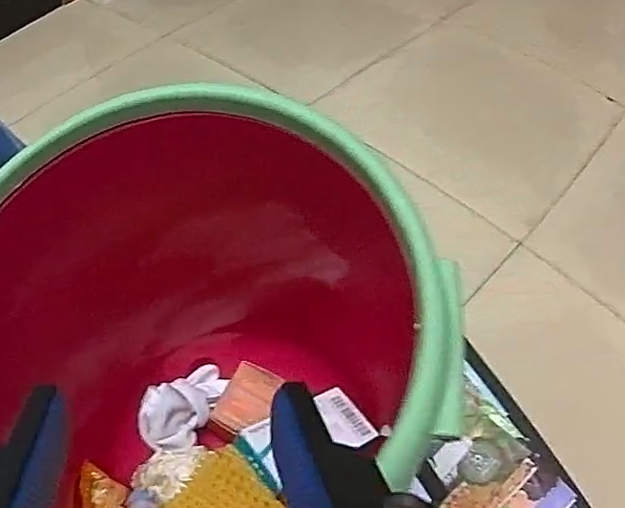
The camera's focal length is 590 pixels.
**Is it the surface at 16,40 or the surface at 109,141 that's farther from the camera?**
the surface at 16,40

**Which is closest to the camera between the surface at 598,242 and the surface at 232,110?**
the surface at 232,110

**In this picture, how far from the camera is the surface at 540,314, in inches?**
32.1 inches

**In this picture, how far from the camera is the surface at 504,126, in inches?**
42.5 inches

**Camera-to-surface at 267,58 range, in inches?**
50.2 inches

